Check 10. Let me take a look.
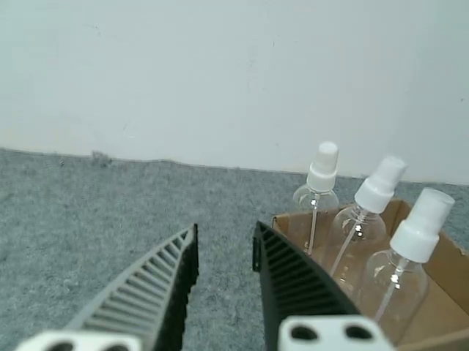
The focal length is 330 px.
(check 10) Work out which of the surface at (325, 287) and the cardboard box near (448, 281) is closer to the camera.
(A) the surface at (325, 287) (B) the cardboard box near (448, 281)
A
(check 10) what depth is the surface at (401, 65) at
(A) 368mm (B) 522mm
B
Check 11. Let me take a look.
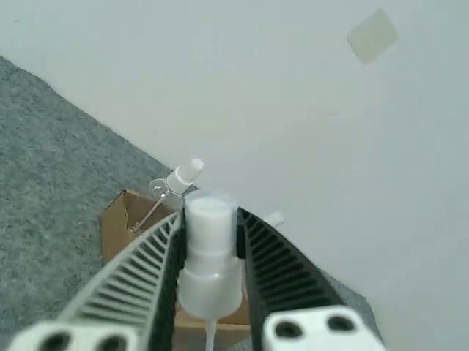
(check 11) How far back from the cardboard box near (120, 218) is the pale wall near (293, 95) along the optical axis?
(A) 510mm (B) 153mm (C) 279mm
B
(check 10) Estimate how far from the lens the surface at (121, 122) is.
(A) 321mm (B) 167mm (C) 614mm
C
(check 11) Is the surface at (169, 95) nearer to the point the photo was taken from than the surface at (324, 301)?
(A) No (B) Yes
A
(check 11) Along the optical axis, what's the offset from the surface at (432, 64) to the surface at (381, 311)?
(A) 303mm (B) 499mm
A
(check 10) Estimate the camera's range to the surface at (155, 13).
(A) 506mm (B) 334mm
A
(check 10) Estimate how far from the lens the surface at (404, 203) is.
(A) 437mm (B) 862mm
A
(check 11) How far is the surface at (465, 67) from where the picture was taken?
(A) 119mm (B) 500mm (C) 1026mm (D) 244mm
B
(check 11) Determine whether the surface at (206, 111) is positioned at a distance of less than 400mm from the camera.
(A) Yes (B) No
B
